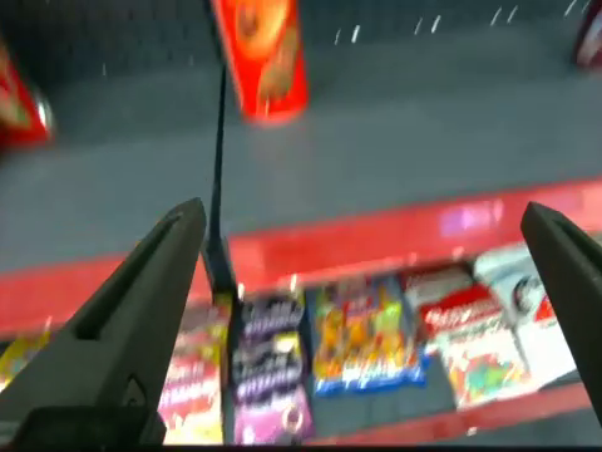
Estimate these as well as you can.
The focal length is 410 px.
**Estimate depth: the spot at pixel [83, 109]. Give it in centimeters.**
About 43.7cm from the camera.

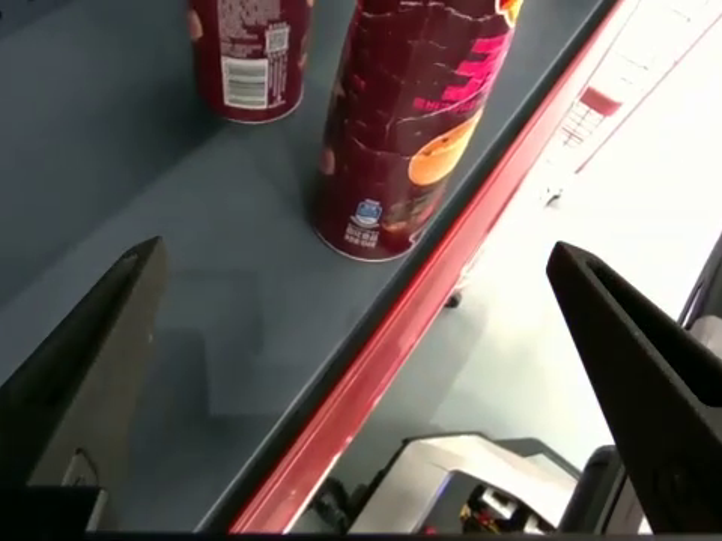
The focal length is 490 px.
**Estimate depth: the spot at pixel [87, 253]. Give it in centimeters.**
About 23.7cm from the camera.

